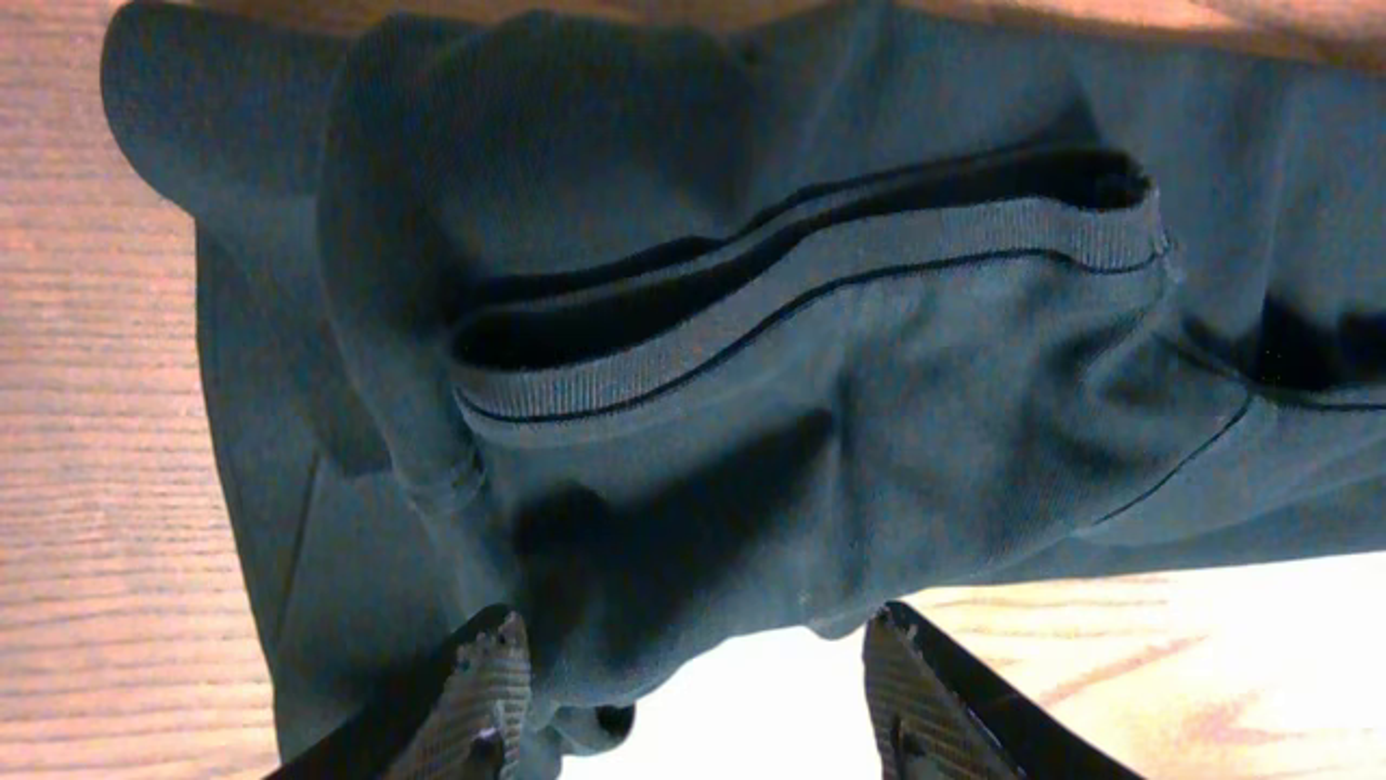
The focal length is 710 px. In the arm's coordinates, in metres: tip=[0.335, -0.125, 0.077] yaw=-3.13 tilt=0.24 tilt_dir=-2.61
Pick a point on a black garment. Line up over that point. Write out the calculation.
Black garment: pixel (759, 328)
Spot straight below the gripper: (634, 453)
Offset right in the picture ≈ 0.025 m
Offset up in the picture ≈ 0.028 m
Picture right, in the arm's axes = (cos(yaw), sin(yaw)) = (cos(-3.13), sin(-3.13)) = (-1.000, -0.012)
Picture up, in the arm's axes = (-sin(yaw), cos(yaw)) = (0.012, -1.000)
Move = offset right * picture right + offset up * picture up = 0.025 * (-1.000, -0.012) + 0.028 * (0.012, -1.000) = (-0.025, -0.028) m
Goal = tip + move = (0.335, -0.125) + (-0.025, -0.028) = (0.310, -0.153) m
Length of the move = sqrt((-0.025)^2 + (-0.028)^2) = 0.038 m
Lined up before the move (within 0.02 m)? 0.038 >= 0.02, so no
